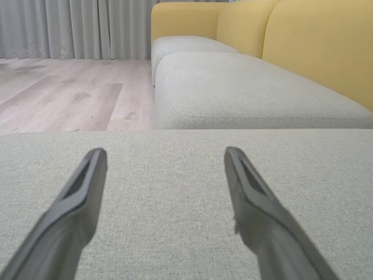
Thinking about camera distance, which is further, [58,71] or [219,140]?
[58,71]

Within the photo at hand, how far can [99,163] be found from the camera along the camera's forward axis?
0.093 meters

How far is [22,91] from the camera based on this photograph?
206.1 cm

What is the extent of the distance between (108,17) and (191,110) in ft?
10.390

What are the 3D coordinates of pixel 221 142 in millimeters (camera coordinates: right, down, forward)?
(51, 3, 447)

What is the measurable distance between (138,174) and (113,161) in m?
0.048

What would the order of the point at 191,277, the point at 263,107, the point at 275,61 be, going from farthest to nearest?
the point at 275,61
the point at 263,107
the point at 191,277

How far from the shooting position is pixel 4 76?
2.491m

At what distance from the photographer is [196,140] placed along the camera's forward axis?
17.97 inches

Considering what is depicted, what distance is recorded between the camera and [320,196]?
32.0 cm

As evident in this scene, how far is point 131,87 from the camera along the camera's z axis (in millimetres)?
2289

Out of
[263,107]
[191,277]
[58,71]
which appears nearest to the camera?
[191,277]

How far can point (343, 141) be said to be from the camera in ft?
1.545

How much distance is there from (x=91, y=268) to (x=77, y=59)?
361.4 centimetres

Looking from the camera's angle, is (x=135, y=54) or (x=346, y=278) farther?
(x=135, y=54)

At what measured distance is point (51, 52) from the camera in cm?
347.4

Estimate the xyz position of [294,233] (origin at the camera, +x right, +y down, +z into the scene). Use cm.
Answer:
(2.5, 2.2, 7.1)

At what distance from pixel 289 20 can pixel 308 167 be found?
1.219 metres

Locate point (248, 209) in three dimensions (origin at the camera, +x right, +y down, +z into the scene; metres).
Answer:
(0.017, 0.019, 0.083)

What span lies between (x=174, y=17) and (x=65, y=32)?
1.455 meters

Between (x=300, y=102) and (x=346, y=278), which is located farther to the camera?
(x=300, y=102)

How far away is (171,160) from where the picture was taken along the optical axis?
384mm

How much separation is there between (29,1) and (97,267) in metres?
3.871
